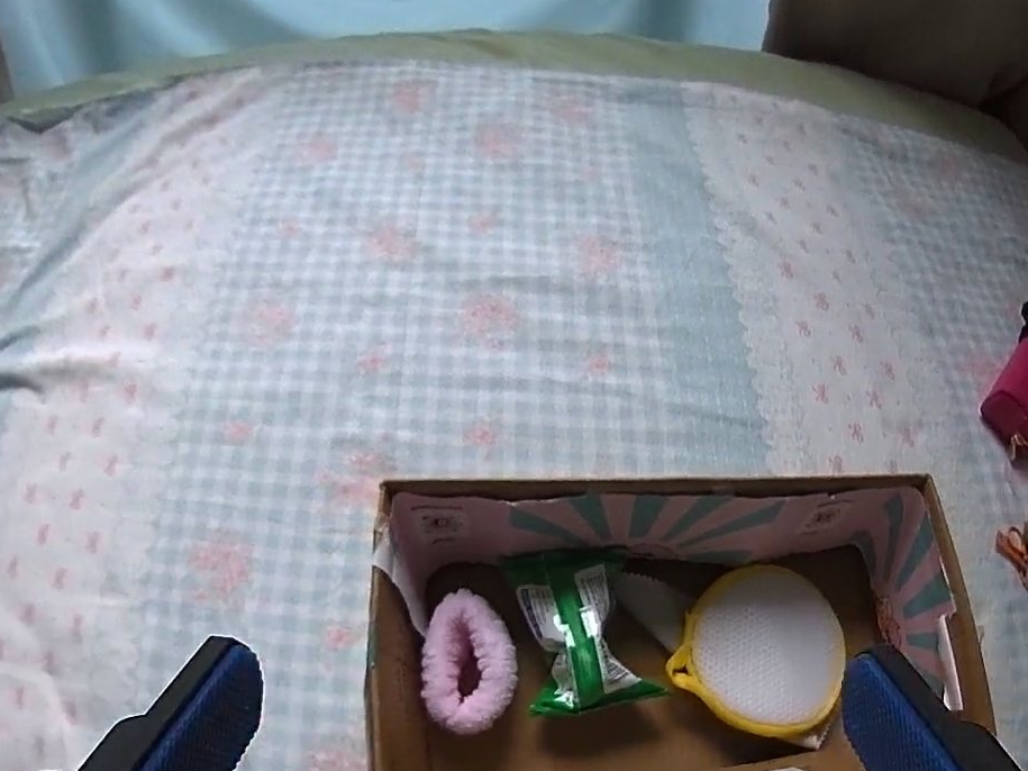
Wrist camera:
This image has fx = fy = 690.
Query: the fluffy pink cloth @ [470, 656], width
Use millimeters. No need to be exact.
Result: 49 mm.
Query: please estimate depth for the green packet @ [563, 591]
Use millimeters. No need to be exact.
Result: 381 mm.
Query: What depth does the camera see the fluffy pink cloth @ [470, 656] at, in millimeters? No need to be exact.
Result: 362 mm.
